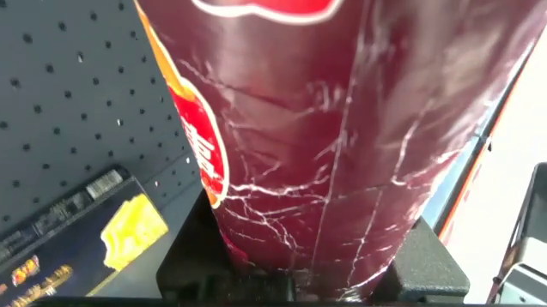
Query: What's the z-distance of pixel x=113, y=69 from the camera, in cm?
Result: 25.7
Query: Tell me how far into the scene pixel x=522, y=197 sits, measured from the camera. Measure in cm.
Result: 50.2
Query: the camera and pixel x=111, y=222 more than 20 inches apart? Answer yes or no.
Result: No
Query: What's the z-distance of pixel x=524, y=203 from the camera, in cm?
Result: 48.6
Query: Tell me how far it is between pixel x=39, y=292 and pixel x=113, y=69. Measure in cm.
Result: 21.3
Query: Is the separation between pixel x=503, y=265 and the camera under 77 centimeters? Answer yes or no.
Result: Yes
